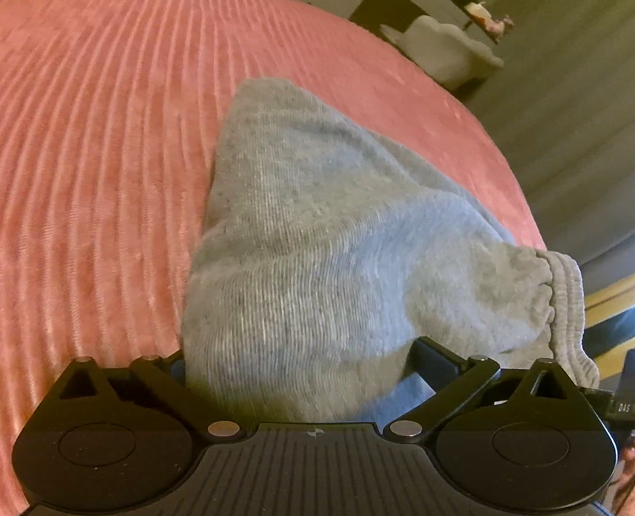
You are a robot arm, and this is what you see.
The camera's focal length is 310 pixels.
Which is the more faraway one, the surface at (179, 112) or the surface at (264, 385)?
The surface at (179, 112).

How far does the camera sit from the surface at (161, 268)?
Approximately 121 mm.

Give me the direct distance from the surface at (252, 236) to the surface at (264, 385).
Approximately 51 mm.

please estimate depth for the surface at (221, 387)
Approximately 85 mm.

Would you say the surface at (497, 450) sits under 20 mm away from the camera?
No.

